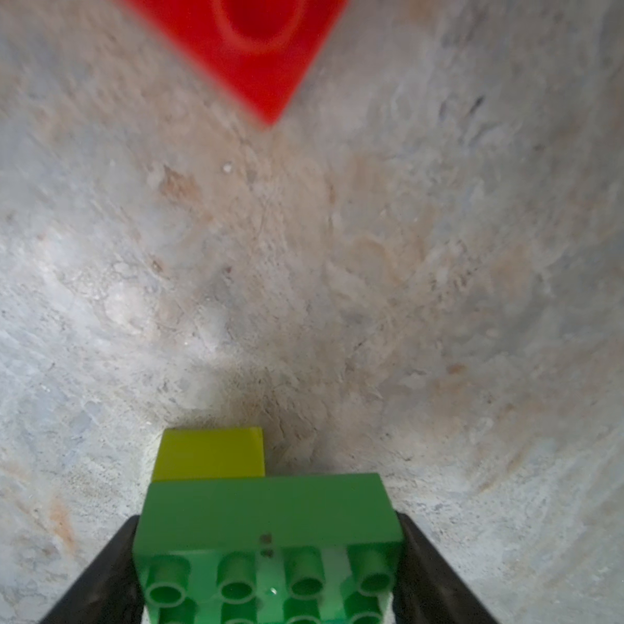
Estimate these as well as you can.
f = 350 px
to point at the dark green brick seen at 267,518 how must the gripper move in left right and up down
Answer: right by 0.1 cm / up by 1.6 cm
